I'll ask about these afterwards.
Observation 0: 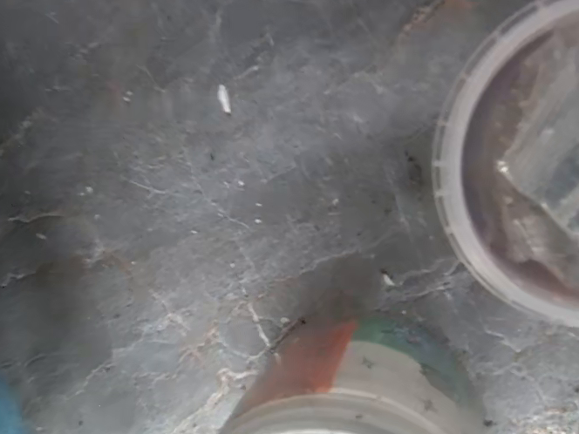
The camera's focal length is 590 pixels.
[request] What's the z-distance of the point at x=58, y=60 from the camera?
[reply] Approximately 0.22 meters
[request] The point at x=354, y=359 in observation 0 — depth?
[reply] Approximately 0.16 meters
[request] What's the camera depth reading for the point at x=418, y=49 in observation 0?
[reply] Approximately 0.19 meters
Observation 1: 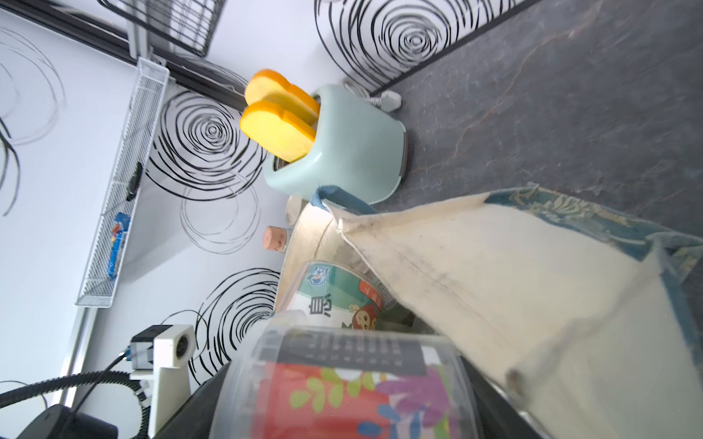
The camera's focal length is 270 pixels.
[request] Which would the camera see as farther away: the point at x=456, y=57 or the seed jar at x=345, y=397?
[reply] The point at x=456, y=57
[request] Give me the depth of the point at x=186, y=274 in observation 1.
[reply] Approximately 0.64 meters
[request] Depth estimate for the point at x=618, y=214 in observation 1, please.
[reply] Approximately 0.23 meters
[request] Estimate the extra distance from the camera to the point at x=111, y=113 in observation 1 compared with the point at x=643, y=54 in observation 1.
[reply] Approximately 0.32 meters
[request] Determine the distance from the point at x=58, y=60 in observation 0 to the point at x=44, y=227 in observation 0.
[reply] Approximately 0.06 meters
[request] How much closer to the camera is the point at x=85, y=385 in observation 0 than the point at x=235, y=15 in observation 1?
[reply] 0.26 meters
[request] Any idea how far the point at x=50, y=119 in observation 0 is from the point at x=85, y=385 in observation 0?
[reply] Approximately 0.10 meters
